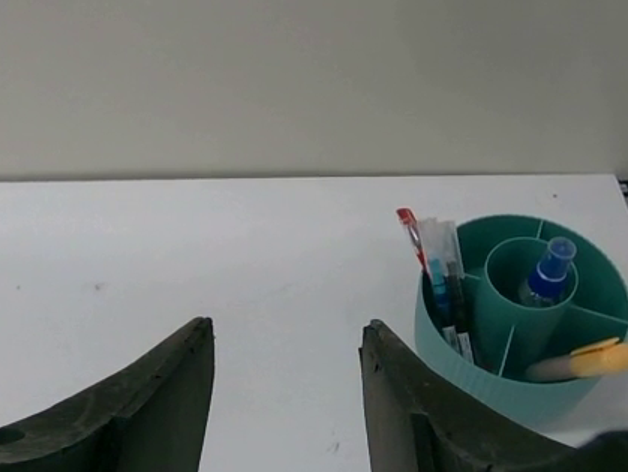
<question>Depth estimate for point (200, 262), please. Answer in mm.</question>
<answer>around 580 mm</answer>
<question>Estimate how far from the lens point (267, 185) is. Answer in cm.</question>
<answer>around 64.2 cm</answer>
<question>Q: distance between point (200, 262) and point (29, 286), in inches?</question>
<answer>around 6.7 in</answer>
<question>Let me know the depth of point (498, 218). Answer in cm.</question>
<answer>around 47.3 cm</answer>
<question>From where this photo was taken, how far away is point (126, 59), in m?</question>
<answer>around 0.535 m</answer>
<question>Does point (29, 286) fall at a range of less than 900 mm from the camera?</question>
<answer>yes</answer>
